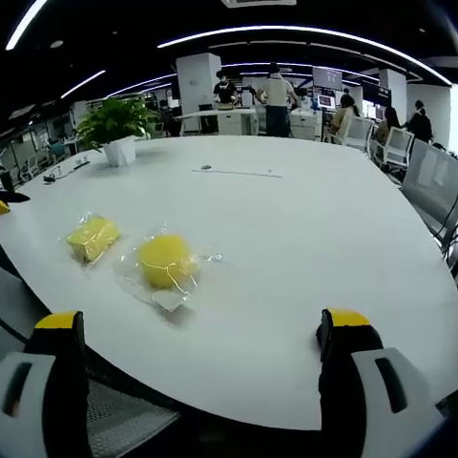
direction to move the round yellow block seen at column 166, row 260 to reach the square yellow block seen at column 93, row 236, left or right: left
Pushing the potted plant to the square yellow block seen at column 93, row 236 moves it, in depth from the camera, closer
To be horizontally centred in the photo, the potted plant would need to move right.
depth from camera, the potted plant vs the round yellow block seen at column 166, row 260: farther
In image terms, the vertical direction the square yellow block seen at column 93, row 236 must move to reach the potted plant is up.
